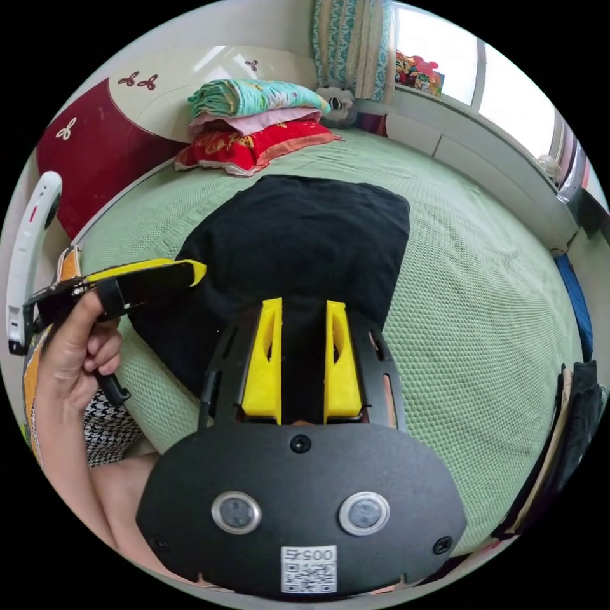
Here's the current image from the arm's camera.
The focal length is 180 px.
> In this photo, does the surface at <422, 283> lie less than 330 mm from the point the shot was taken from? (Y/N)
Y.
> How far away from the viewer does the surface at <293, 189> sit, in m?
0.290
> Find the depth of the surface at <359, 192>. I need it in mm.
266
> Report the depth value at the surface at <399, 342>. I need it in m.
0.189
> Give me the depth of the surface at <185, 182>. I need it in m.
0.406
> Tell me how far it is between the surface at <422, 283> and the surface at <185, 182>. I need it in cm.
69.7
